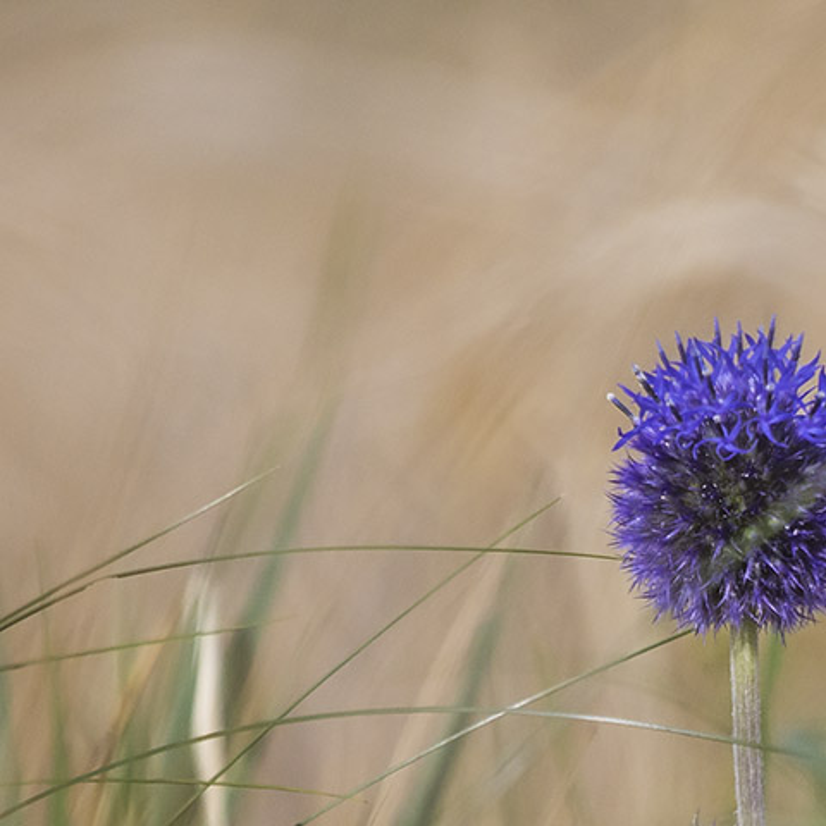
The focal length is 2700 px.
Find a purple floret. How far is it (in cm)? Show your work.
Pixel: (745, 482)
Opposite edges: (721, 627), (773, 324)
Apparent size = sqrt((773 - 721)^2 + (627 - 324)^2) = 307 px
True size: about 3.4 cm
Depth = focal length * true size / apparent size = 2700 * 3.4 / 307 = 29.9 cm
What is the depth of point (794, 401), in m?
0.298
